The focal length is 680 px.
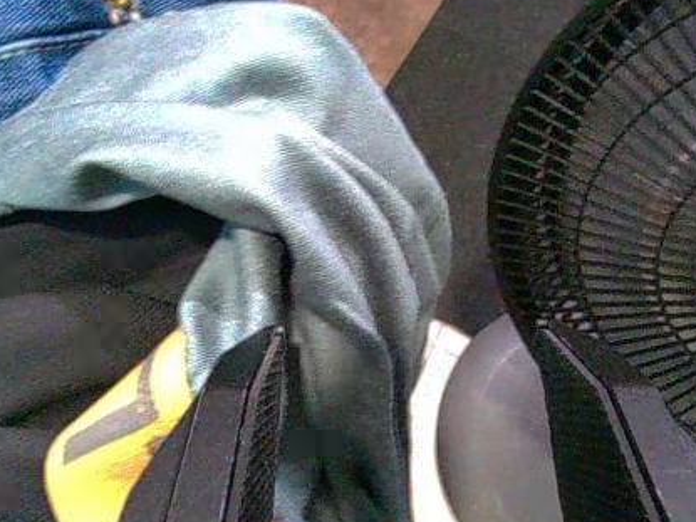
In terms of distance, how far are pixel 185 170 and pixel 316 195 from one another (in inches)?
0.93

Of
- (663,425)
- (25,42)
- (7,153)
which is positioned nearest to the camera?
(663,425)

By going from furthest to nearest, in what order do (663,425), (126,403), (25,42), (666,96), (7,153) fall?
(666,96)
(25,42)
(7,153)
(126,403)
(663,425)

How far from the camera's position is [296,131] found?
0.412ft

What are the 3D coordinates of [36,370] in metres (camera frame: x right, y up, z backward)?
(-0.059, -0.021, -0.126)

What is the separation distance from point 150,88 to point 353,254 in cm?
5.3

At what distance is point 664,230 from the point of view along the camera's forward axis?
34.4cm

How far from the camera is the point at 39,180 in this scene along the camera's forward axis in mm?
132

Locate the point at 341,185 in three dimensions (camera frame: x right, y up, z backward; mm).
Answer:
(-1, 14, -127)

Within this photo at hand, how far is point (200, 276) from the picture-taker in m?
0.123

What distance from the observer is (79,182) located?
0.425 feet

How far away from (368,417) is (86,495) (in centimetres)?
5.3

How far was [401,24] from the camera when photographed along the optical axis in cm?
92.4

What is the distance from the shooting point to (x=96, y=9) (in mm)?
179

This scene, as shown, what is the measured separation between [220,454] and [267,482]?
13 millimetres

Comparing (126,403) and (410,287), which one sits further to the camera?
(410,287)

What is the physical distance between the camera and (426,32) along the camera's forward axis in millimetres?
918

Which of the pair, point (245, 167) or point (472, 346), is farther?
point (472, 346)

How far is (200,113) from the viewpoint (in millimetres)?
125

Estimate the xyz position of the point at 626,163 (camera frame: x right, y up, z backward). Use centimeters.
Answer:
(13.6, 4.7, -33.1)

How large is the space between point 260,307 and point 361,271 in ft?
0.077

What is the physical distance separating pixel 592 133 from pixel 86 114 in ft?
0.868

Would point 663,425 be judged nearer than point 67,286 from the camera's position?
Yes
